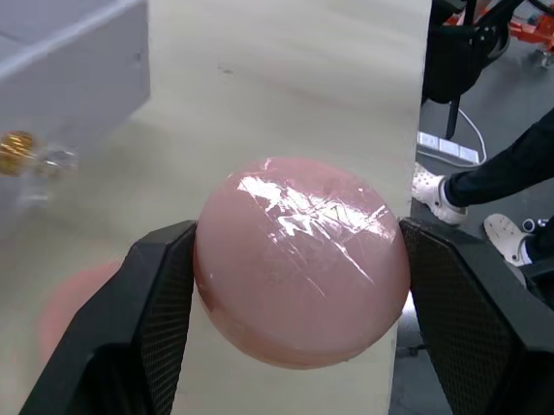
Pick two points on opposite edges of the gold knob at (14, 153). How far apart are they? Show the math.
Physical size ≈ 1.0 cm
Edge pixels: (0, 143), (27, 163)
Size in the image = √((27 − 0)² + (163 − 143)²) = 34 px
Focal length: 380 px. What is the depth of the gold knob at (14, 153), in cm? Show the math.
Depth = focal length × physical size / size in the image = 380 × 1.0 / 34 = 11.2 cm
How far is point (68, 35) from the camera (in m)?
0.13
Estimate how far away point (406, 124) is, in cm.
30.3
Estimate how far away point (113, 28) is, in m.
0.14
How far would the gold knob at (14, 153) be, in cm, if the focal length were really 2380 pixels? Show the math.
Depth = focal length × physical size / size in the image = 2380 × 1.0 / 34 = 70.0 cm
